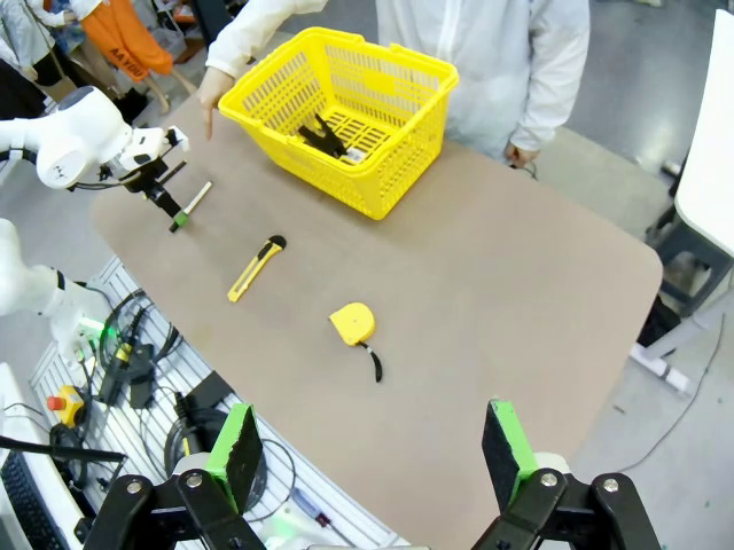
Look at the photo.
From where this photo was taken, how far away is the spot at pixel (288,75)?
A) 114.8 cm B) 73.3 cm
B) 73.3 cm
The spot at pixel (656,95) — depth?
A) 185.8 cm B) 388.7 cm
A) 185.8 cm
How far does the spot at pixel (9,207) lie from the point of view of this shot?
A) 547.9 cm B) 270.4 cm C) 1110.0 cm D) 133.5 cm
B) 270.4 cm
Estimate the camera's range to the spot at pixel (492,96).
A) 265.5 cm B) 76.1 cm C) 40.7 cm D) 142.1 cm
B) 76.1 cm
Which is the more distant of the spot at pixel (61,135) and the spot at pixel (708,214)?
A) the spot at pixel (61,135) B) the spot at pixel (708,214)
B) the spot at pixel (708,214)
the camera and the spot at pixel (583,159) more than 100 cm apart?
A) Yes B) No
A) Yes
